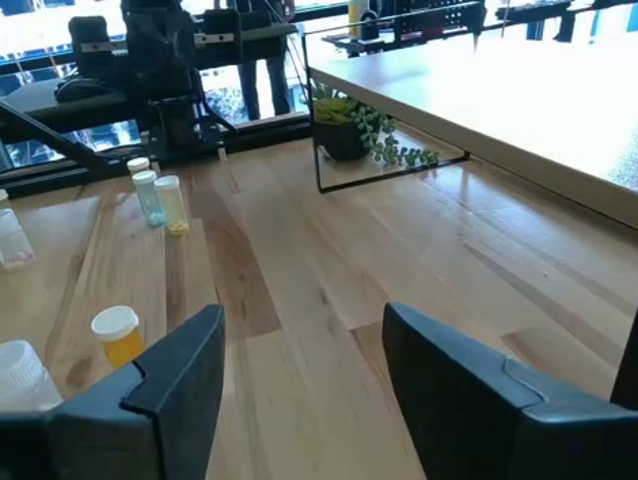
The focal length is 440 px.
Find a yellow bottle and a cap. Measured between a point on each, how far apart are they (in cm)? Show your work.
Yellow bottle: pixel (117, 321), depth ~ 26.6 cm
Cap: pixel (144, 177), depth ~ 49.2 cm
Gap in the image plane ~ 13.1 cm
Depth gap = 49.2 - 26.6 = 22.6 cm
Total distance = sqrt(gap in the image plane**2 + depth gap**2) = sqrt(13.1**2 + 22.6**2) = 26.1 cm
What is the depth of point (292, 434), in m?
0.252
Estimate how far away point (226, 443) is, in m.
0.253
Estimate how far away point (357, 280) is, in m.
0.372
